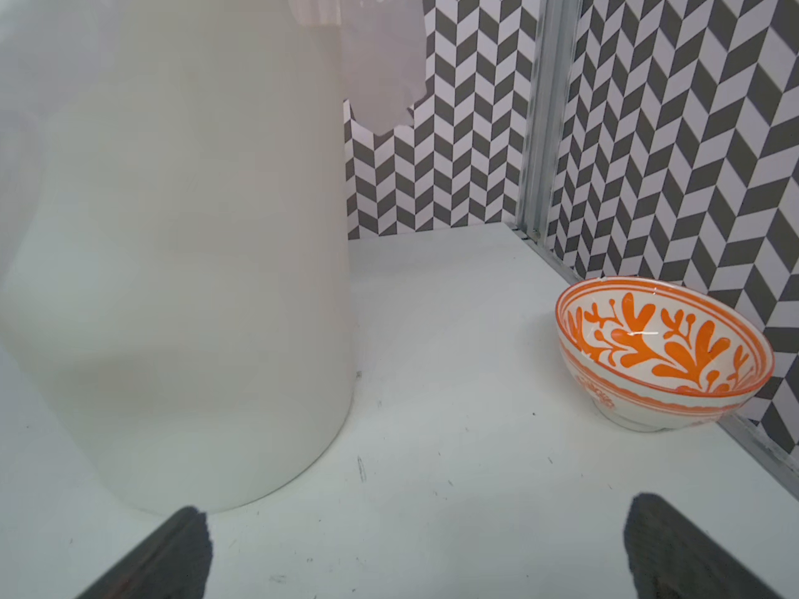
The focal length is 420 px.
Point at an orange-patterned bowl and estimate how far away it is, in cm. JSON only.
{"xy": [664, 352], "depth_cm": 29.4}
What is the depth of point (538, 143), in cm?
50.4
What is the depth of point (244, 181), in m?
0.147
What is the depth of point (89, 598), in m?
0.072
